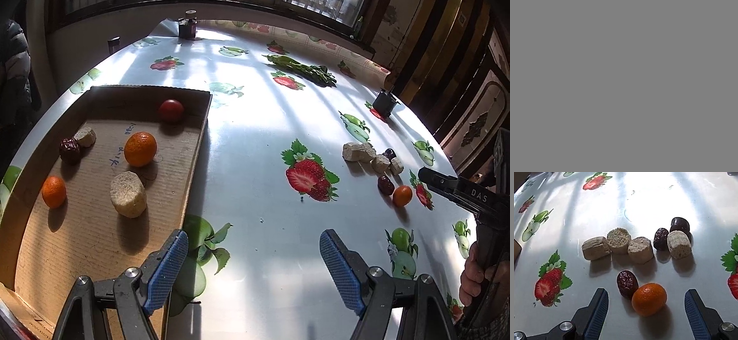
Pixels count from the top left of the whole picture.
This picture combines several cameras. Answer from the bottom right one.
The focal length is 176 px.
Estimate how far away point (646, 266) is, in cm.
20.2
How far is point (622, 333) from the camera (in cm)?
15.9
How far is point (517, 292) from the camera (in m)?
0.231
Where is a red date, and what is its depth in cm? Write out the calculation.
Pixel: (627, 283)
Opposite edges: (618, 288), (637, 281)
Span in the image = √((637 - 618)² + (288 - 281)²) = 20 px
True span ≈ 2.1 cm
Distance from the camera = focal length · true span / span in the image = 176 · 2.1 / 20 = 18.5 cm
